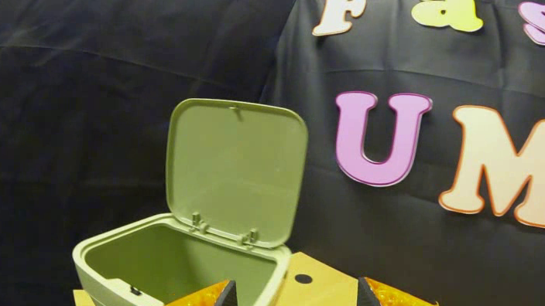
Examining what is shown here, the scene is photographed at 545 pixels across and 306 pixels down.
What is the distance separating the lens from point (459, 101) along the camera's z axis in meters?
0.496

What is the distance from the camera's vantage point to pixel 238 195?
300 millimetres

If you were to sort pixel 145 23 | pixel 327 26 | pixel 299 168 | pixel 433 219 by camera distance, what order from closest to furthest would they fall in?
pixel 299 168
pixel 433 219
pixel 145 23
pixel 327 26

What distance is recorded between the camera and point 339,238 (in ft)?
2.416

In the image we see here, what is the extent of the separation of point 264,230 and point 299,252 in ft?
2.179

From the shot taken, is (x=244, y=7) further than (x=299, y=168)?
Yes

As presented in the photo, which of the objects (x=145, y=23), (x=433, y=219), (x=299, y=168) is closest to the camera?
(x=299, y=168)

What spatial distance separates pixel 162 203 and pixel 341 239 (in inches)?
25.65

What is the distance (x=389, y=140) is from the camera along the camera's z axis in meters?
0.641

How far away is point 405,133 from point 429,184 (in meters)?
0.172

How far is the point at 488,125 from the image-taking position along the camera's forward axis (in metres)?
0.429

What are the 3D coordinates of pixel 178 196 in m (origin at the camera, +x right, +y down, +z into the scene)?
(-0.133, 0.066, 0.322)

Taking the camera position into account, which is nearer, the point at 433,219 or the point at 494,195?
the point at 494,195

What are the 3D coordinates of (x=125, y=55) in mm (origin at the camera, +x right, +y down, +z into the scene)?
(-503, -381, 653)

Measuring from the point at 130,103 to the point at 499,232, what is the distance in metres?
1.146

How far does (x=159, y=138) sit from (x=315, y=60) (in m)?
0.675

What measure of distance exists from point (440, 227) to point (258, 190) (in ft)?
1.678

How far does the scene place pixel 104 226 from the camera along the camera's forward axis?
700mm

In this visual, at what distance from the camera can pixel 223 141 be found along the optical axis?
29.4cm

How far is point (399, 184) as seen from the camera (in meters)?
0.603

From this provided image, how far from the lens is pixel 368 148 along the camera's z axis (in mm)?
690

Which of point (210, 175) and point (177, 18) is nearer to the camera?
point (210, 175)

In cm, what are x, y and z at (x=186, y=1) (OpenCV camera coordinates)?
(-35.1, -67.2, 73.9)
